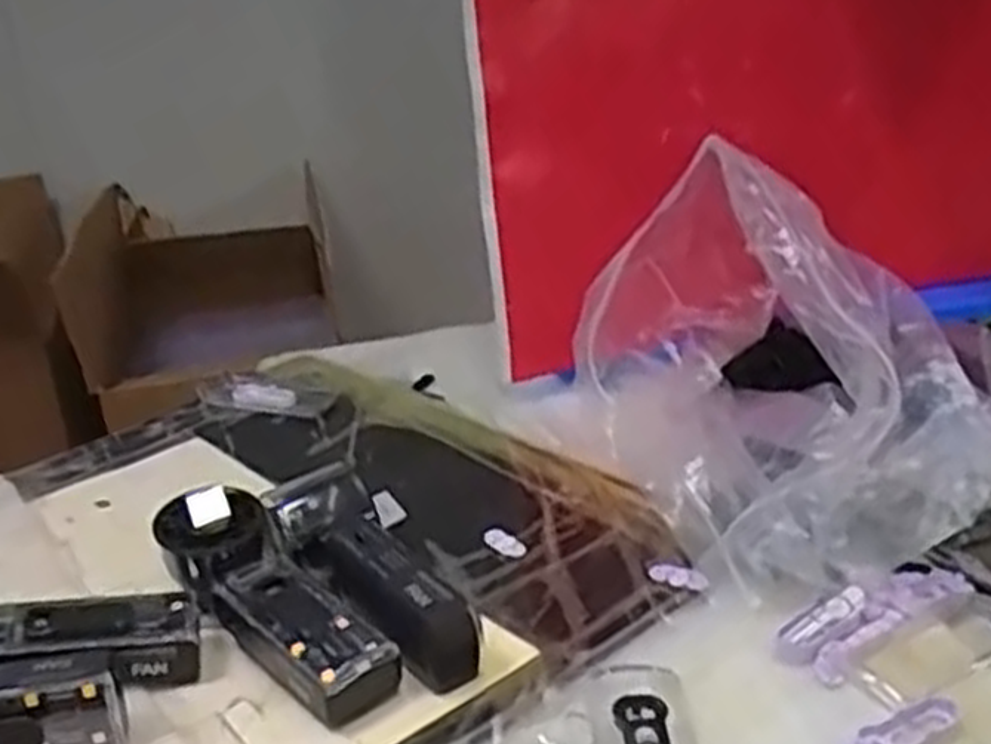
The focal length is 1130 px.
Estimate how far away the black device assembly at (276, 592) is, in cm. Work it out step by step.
Opposite edges: (177, 496), (375, 707)
Actual size: about 14.4 cm
Size in pixels = sqrt((375 - 177)^2 + (707 - 496)^2) = 289 px
Depth = focal length * actual size / size in pixels = 1130 * 14.4 / 289 = 56.3 cm
